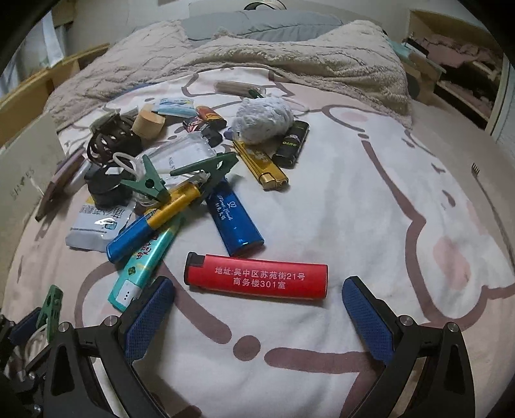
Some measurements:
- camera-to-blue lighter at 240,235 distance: 11.4 cm
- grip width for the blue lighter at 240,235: 2.1 cm
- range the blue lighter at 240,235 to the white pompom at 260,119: 10.2 cm
